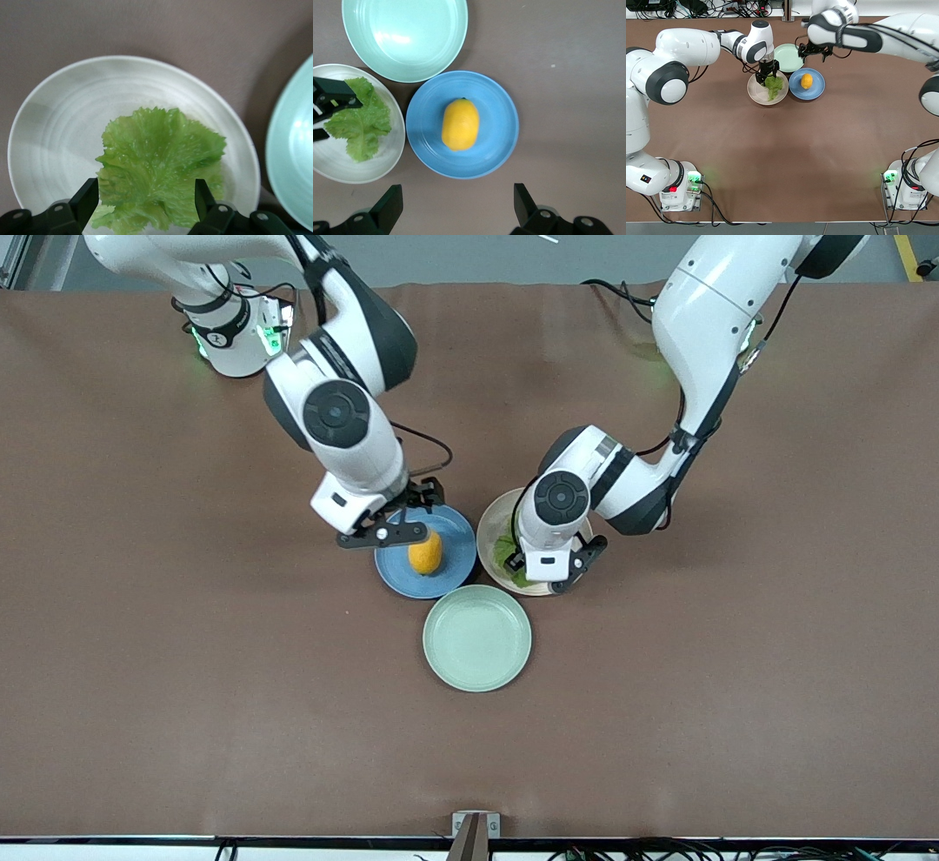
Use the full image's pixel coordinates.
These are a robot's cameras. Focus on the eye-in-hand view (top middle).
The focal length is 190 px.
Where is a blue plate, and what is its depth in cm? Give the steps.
Position in the image: (501, 123)
Opposite edges: (437, 75), (487, 174)
Size in pixels = sqrt((487 - 437)^2 + (174 - 75)^2) = 111 px
Actual size: about 19.7 cm
Distance from the camera = focal length * actual size / size in pixels = 190 * 19.7 / 111 = 33.7 cm
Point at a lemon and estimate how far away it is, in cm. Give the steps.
Position in the image: (459, 124)
Opposite edges: (457, 150), (463, 98)
Size in pixels = sqrt((463 - 457)^2 + (150 - 98)^2) = 52 px
Actual size: about 8.4 cm
Distance from the camera = focal length * actual size / size in pixels = 190 * 8.4 / 52 = 30.7 cm
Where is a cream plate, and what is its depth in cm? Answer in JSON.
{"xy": [342, 169], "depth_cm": 36.6}
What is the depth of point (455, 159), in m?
0.361
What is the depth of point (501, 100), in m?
0.325
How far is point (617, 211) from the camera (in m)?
0.380
